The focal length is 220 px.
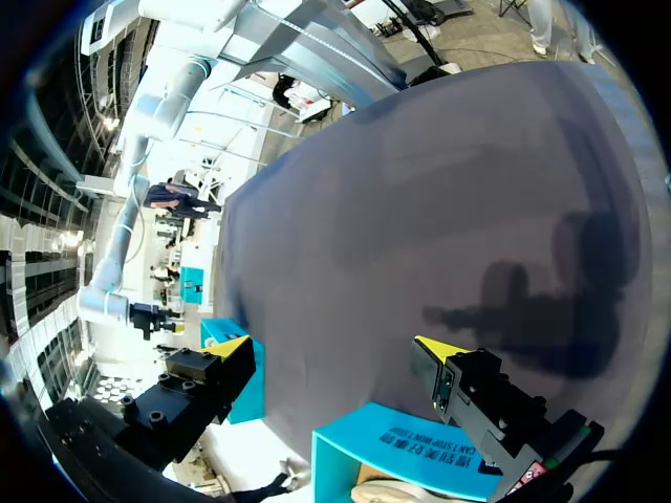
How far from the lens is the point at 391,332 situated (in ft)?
1.14

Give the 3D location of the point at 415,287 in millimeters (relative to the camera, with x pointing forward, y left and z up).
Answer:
(330, -129, -49)

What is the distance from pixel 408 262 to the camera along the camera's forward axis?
0.34 m

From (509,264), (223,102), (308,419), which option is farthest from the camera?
(223,102)

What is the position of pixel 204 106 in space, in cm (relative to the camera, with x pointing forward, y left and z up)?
(246.6, 203.9, 237.7)

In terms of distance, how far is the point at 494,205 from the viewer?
0.25 m

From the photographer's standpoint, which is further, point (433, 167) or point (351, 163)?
point (351, 163)

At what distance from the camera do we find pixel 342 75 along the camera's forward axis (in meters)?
0.59

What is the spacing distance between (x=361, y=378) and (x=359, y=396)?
41 millimetres

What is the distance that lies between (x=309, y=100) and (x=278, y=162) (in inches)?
74.78

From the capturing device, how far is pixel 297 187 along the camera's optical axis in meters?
0.61

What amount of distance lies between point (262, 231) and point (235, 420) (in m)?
0.67

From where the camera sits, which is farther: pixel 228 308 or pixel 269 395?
pixel 228 308

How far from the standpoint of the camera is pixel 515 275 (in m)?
0.22

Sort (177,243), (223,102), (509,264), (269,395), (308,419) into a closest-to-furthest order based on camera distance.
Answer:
(509,264)
(308,419)
(269,395)
(223,102)
(177,243)

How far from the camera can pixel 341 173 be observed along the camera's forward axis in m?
0.48

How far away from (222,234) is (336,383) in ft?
3.29

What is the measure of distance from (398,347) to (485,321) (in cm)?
14.9

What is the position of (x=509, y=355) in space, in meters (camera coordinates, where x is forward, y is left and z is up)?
(0.207, -0.237, -0.134)

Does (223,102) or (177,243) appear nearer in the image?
(223,102)

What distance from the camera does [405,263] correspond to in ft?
1.14

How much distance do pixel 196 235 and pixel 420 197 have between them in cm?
582.5

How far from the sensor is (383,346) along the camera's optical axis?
13.97 inches
